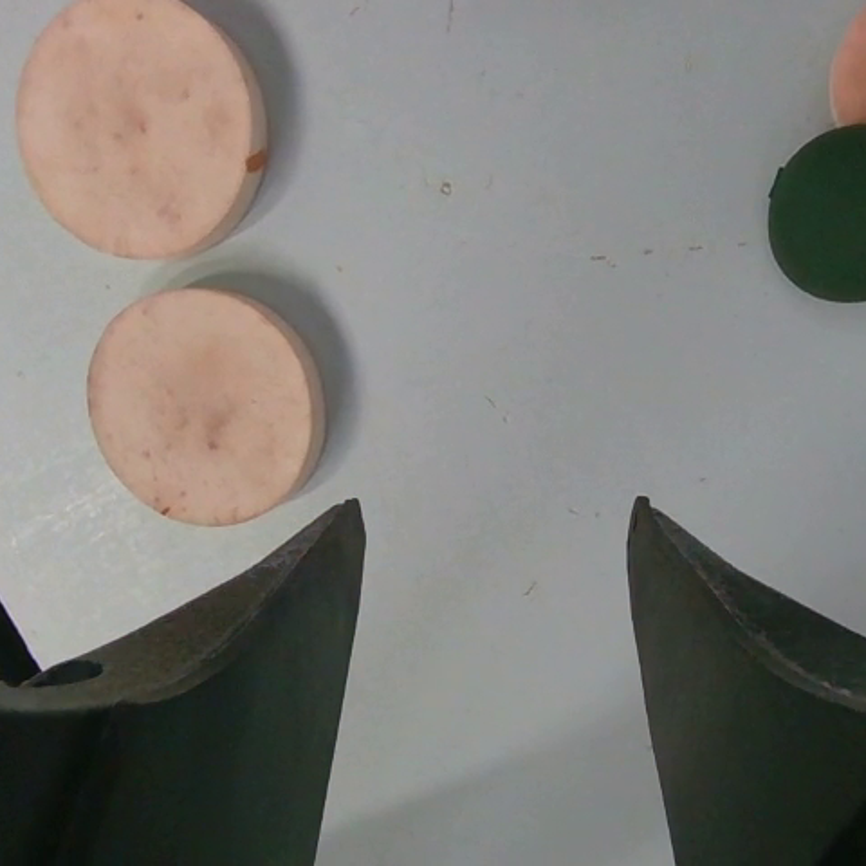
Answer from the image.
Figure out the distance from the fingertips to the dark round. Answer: 15.9 cm.
